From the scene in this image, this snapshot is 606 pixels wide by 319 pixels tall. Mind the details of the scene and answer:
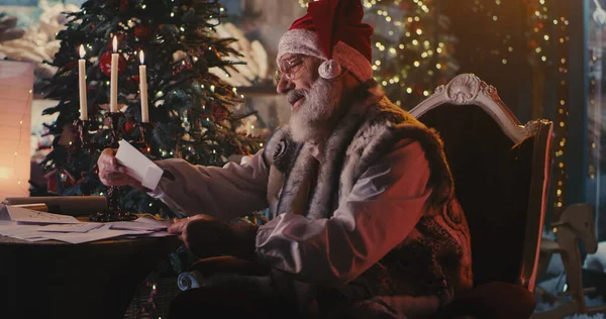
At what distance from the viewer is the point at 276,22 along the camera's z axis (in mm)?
6516

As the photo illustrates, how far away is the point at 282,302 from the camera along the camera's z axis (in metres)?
2.01

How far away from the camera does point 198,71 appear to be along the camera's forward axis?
3.54m

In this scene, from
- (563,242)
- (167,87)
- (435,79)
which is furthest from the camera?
(435,79)

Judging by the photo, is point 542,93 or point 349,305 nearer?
point 349,305

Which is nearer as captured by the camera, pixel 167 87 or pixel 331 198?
pixel 331 198

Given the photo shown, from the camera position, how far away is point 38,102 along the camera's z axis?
20.4ft

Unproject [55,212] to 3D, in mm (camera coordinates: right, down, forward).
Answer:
(-784, 168, 2213)

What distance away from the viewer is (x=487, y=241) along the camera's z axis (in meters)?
2.12

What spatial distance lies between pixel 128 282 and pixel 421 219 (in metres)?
0.87

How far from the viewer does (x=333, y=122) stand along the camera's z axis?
221 centimetres

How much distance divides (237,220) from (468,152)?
5.07 ft

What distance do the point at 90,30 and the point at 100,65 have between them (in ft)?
1.10

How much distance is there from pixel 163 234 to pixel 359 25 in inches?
35.6

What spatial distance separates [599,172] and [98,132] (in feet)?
12.6

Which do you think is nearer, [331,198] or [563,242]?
[331,198]

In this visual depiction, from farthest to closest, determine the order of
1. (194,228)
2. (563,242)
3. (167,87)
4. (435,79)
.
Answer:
(435,79)
(563,242)
(167,87)
(194,228)

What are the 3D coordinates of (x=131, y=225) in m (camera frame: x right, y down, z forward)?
(-0.49, 0.19, 1.99)

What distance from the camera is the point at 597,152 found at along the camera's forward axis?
5422 millimetres

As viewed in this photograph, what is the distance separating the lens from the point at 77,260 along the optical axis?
5.92ft

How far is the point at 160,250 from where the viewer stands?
198 cm

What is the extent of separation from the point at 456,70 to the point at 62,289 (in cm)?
499

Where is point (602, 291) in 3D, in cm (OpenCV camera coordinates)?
(222, 98, 518)
